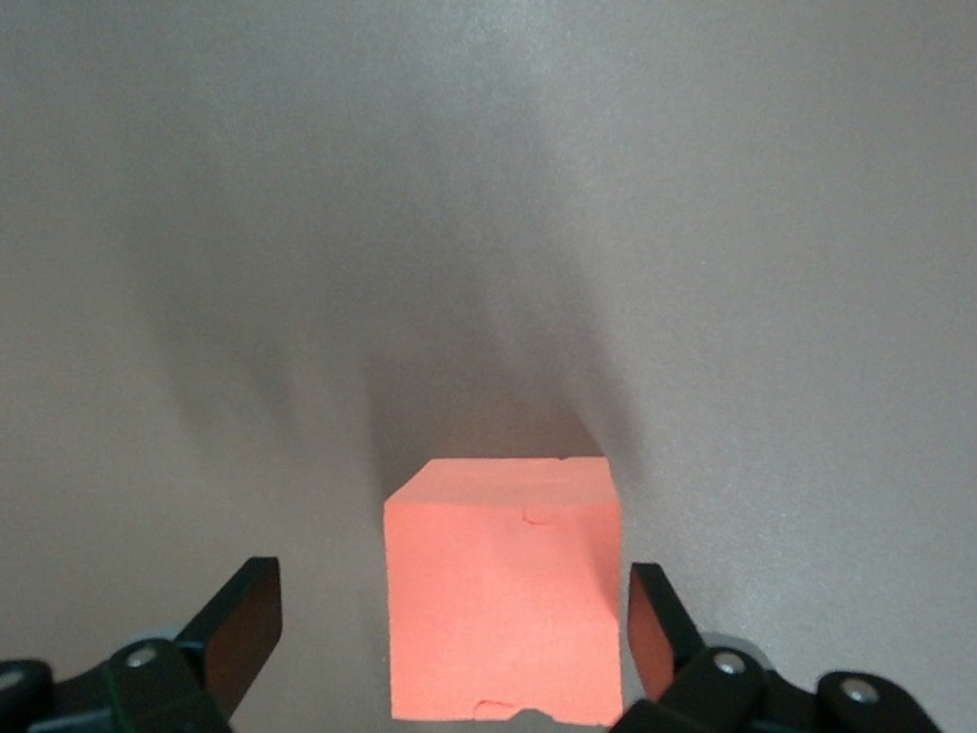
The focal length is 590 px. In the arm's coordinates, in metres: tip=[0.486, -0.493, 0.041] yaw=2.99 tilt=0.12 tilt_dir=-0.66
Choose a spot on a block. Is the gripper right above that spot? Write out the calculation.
Block: at (506, 587)
Spot straight below the gripper: (456, 596)
Error right in the image: about 0.016 m
Error up in the image: about 0.009 m
Image right, in the arm's axes = (cos(yaw), sin(yaw)) = (cos(2.99), sin(2.99)) = (-0.989, 0.151)
Image up, in the arm's axes = (-sin(yaw), cos(yaw)) = (-0.151, -0.989)
Move = error right * image right + error up * image up = 0.016 * (-0.989, 0.151) + 0.009 * (-0.151, -0.989) = (-0.017, -0.006) m
Goal = tip + move = (0.486, -0.493) + (-0.017, -0.006) = (0.469, -0.499) m
Length of the move = sqrt((-0.017)^2 + (-0.006)^2) = 0.018 m
Lined up (within 0.02 m)? 0.018 < 0.02, so yes
